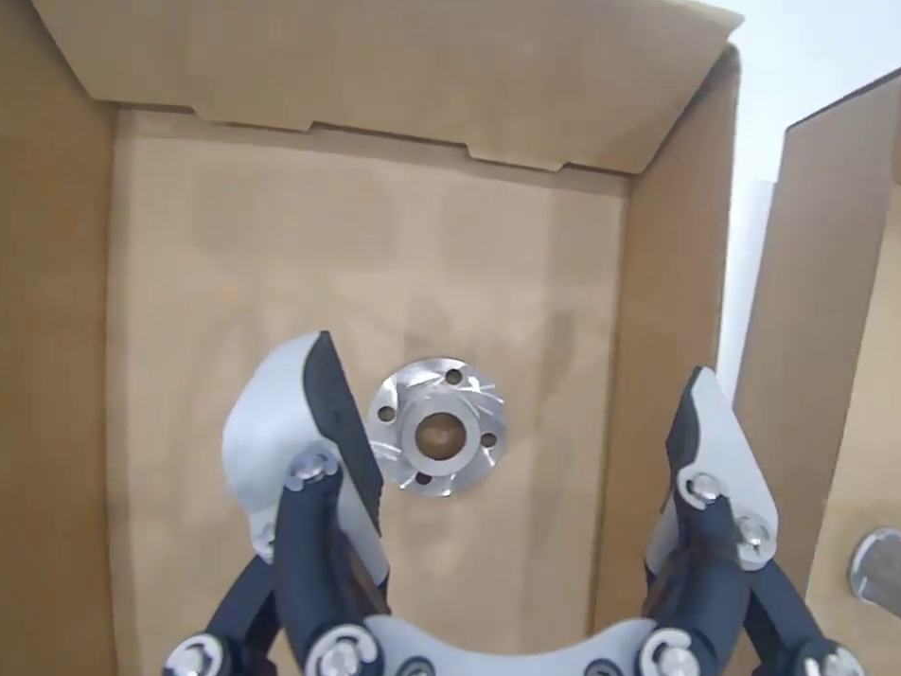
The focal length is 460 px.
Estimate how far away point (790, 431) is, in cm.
19.0
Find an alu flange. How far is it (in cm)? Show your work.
Position in the image: (440, 435)
Edge pixels: (407, 364), (468, 486)
Span in the image = sqrt((468 - 407)**2 + (486 - 364)**2) = 136 px
Real span ~ 5.7 cm
Distance = focal length * real span / span in the image = 460 * 5.7 / 136 = 19.3 cm
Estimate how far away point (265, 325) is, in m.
0.178
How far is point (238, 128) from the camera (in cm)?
17.3
